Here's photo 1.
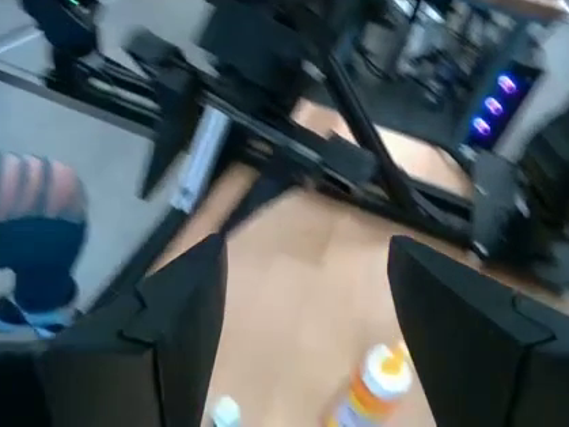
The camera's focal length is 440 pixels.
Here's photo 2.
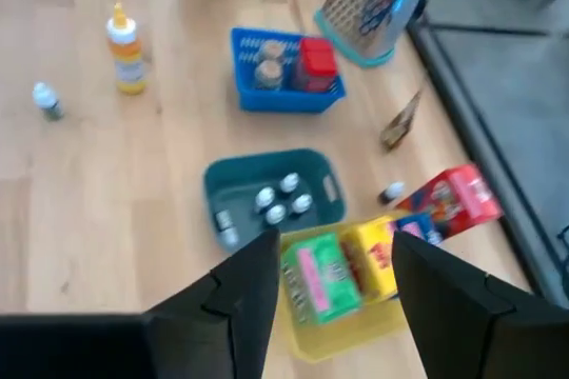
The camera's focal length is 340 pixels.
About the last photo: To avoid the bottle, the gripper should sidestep right.
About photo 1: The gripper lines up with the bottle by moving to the right.
